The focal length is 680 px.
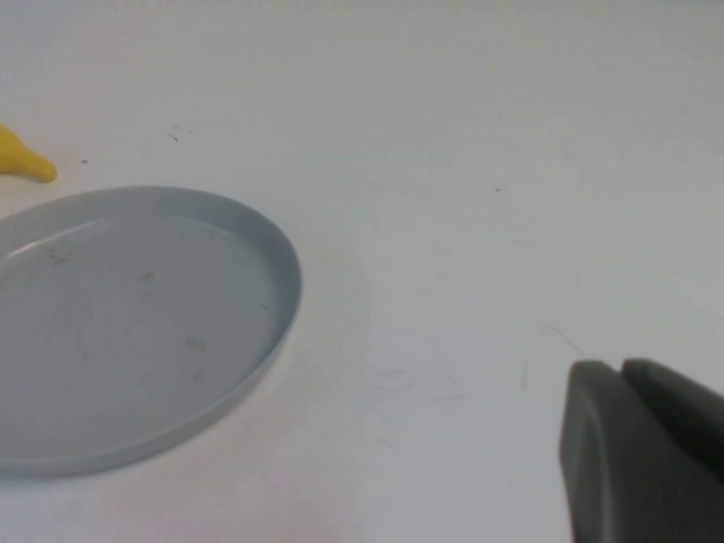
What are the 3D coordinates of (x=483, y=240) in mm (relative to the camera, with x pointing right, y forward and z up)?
(71, 394, 26)

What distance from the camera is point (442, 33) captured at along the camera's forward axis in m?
0.643

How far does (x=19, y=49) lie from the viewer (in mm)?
613

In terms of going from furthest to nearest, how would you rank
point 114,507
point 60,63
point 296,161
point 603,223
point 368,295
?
point 60,63, point 296,161, point 603,223, point 368,295, point 114,507

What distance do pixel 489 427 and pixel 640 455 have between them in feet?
0.698

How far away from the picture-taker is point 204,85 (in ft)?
1.823

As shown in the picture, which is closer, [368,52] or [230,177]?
[230,177]

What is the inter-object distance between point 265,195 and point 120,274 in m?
0.106

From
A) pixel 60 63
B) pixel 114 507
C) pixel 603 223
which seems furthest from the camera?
pixel 60 63

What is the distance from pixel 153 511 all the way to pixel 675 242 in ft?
1.011

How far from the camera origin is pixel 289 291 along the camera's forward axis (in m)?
0.351

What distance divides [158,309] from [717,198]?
0.338 m

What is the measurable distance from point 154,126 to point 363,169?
6.41 inches

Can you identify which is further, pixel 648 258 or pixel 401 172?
pixel 401 172

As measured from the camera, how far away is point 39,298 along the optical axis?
351mm

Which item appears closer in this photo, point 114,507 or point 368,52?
point 114,507

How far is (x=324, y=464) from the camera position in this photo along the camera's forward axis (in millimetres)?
277

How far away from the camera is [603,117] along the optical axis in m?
0.511

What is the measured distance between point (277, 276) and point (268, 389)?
0.075 meters

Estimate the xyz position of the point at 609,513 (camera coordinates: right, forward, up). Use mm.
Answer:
(27, 76, -25)

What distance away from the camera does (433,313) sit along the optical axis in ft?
1.136

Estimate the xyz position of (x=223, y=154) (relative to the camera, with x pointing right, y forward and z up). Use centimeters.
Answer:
(-9.3, 47.0, 9.0)

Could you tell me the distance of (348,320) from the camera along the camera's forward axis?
34.3 centimetres
